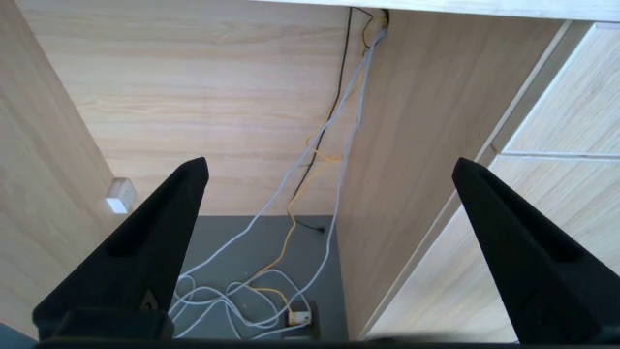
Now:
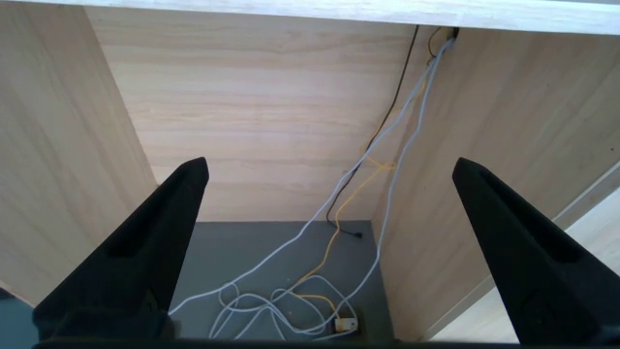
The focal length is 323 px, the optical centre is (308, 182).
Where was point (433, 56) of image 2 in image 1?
[367, 47]
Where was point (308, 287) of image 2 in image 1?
[264, 280]
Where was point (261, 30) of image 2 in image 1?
[195, 22]
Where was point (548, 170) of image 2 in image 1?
[443, 157]
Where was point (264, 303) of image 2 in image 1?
[219, 296]
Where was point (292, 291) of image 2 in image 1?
[248, 284]
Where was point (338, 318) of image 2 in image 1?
[290, 311]
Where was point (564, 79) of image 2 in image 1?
[453, 65]
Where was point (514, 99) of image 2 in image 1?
[423, 87]
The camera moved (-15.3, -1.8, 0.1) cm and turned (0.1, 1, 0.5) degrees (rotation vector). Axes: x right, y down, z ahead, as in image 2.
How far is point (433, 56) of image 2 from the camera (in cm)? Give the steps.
Match in image 1: (367, 47)
Lens distortion: small
With the camera's turn undone = (367, 47) rotated by (-0.1, -1, -0.5) degrees = (360, 48)
Parallax in x = 360 - 433 = -73 px
Pixels from centre = 360 - 308 = 52 px
Depth = (focal length * move right - pixels from centre * move ahead) / parallax = (323 * (-15.3) - 52 * 0.1) / (-73) = (-4941.9 - 5.2) / (-73) = -4947.1 / (-73) = 67.8 cm
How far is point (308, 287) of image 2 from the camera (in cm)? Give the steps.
Match in image 1: (264, 280)
Lens distortion: small
With the camera's turn undone = (264, 280) rotated by (-0.1, -1, -0.5) degrees = (259, 281)
Parallax in x = 259 - 308 = -49 px
Pixels from centre = 259 - 308 = -49 px
Depth = (focal length * move right - pixels from centre * move ahead) / parallax = (323 * (-15.3) - (-49) * 0.1) / (-49) = (-4941.9 - (-4.9)) / (-49) = -4937 / (-49) = 100.8 cm
